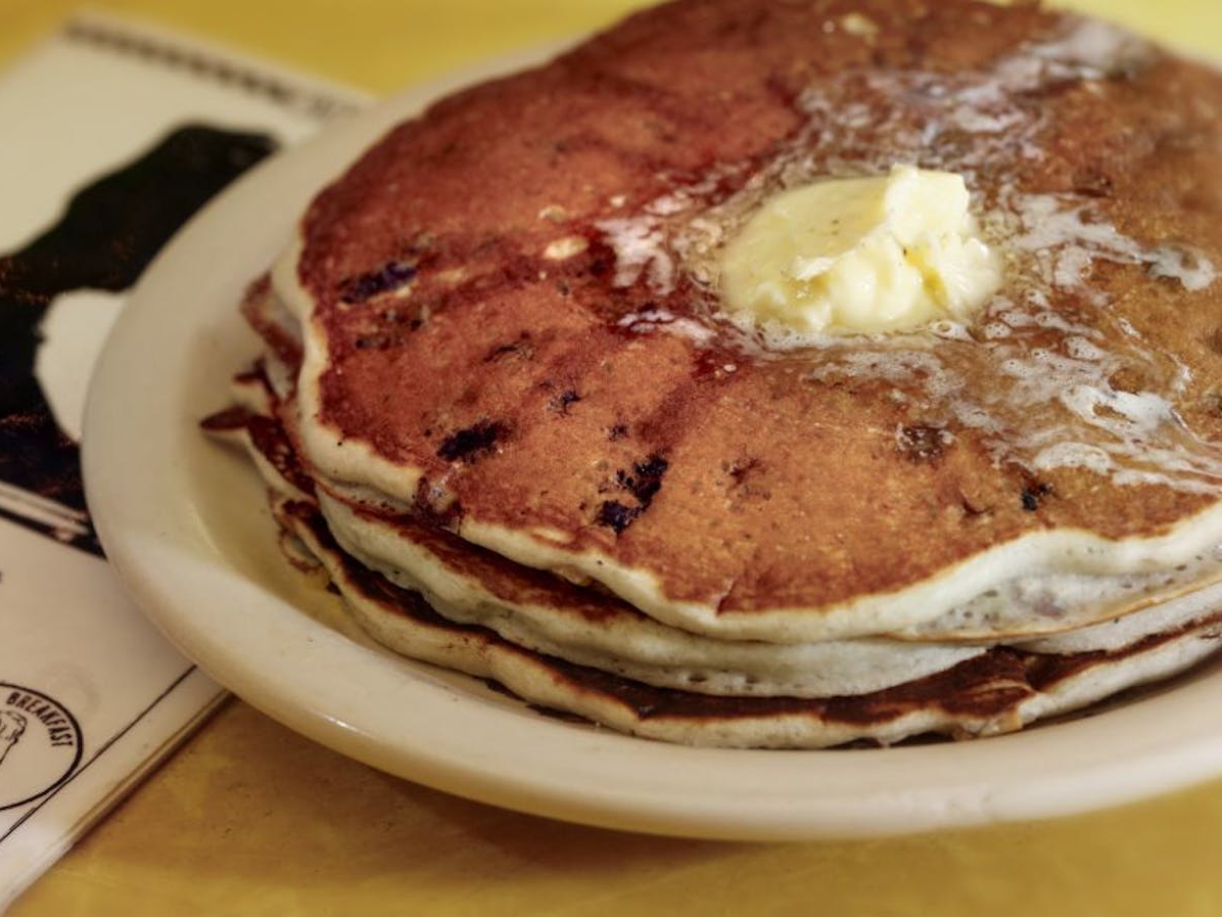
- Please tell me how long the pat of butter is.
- 4.6 centimetres
